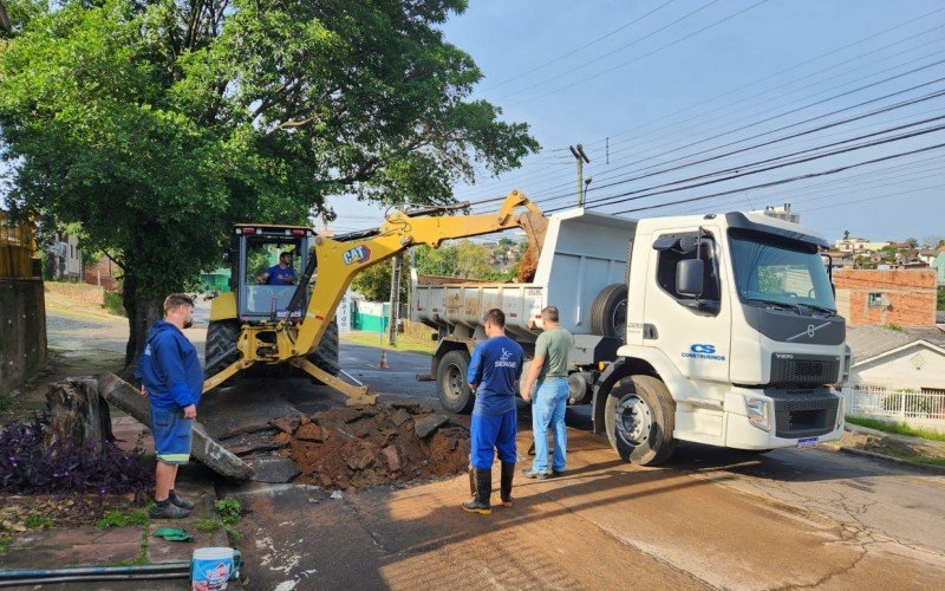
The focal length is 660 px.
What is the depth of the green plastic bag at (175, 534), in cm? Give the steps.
Endpoints: (152, 534), (193, 535)
Actual span ≈ 28.6 cm
Span in pixels = √((193 − 152)² + (535 − 534)²) = 41 px
Depth = focal length × actual span ÷ span in pixels = 660 × 28.6 ÷ 41 = 460.4 cm
